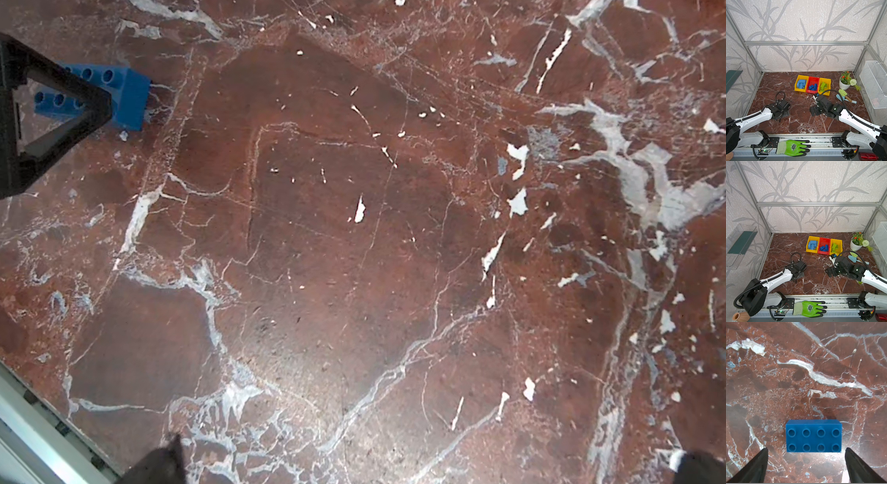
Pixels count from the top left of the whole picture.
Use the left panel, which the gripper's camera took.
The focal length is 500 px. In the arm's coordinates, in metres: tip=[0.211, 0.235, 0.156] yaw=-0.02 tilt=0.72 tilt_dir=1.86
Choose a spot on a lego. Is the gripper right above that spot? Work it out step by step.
Lego: at (119, 93)
Where the gripper would land: (498, 370)
Error right in the picture ≈ -0.215 m
Error up in the picture ≈ 0.145 m
Picture right, in the arm's axes = (cos(yaw), sin(yaw)) = (cos(-0.02), sin(-0.02)) = (1.000, -0.020)
Picture up, in the arm's axes = (-sin(yaw), cos(yaw)) = (0.020, 1.000)
Move = error right * picture right + error up * picture up = -0.215 * (1.000, -0.020) + 0.145 * (0.020, 1.000) = (-0.212, 0.149) m
New position = tip + move = (0.211, 0.235) + (-0.212, 0.149) = (-0.001, 0.384) m
Distance to move = sqrt((-0.212)^2 + 0.149^2) = 0.259 m
Lined up (within 0.02 m)? 0.259 >= 0.02, so no
